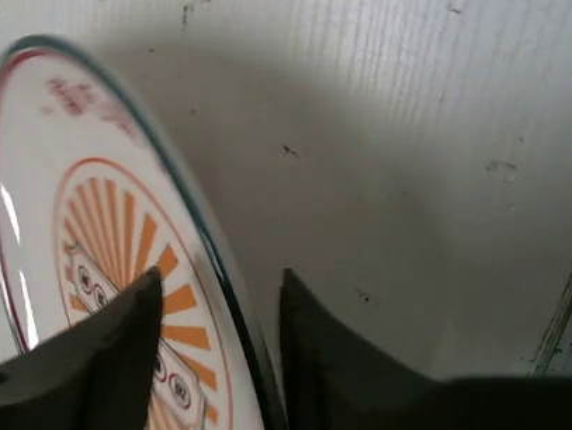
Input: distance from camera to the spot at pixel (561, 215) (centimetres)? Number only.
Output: 13.6
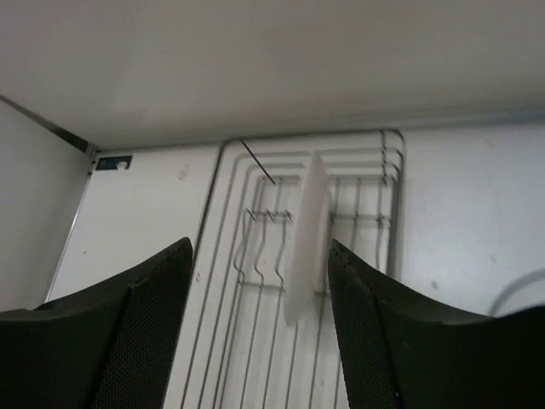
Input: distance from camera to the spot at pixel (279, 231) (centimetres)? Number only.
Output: 51.7
